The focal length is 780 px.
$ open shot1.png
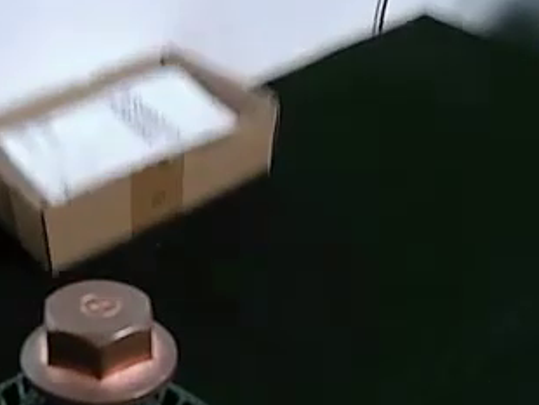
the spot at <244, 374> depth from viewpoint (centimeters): 40.4
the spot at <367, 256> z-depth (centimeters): 48.9
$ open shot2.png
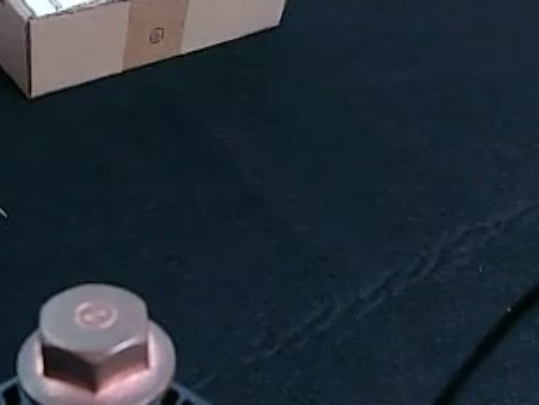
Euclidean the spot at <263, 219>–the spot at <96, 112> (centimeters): 11.4
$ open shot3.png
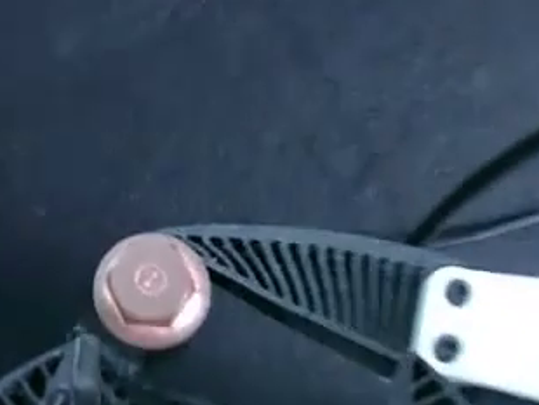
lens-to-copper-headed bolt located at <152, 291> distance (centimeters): 15.3
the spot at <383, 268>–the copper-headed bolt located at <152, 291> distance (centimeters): 4.7
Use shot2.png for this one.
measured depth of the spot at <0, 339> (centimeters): 31.3
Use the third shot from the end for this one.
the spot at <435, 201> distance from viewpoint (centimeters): 54.1
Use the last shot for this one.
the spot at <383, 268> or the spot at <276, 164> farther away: spot at <276, 164>
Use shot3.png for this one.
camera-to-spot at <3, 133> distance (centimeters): 27.1
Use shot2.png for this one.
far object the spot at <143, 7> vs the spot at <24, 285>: spot at <143, 7>
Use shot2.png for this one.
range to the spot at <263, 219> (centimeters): 39.7
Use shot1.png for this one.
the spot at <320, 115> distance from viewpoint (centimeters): 62.3
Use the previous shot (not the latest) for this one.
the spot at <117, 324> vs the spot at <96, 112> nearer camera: spot at <117, 324>
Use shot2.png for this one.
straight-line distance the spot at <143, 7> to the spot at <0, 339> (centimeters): 20.7
